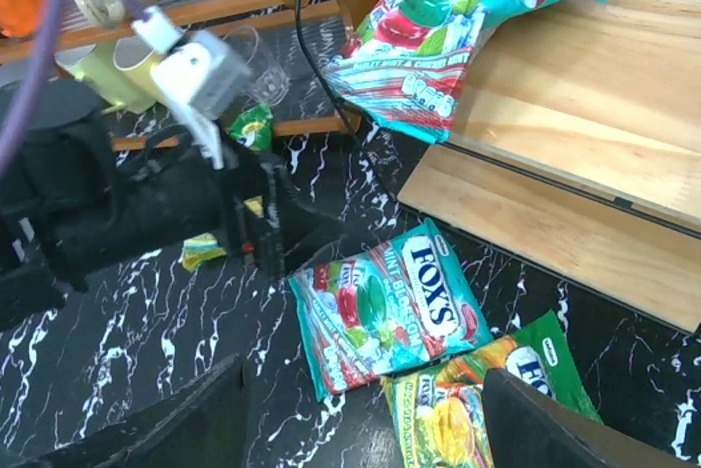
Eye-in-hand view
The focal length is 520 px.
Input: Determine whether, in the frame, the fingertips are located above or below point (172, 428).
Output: above
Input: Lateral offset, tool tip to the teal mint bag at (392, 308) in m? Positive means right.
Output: +0.026
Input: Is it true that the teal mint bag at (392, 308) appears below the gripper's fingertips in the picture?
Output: no
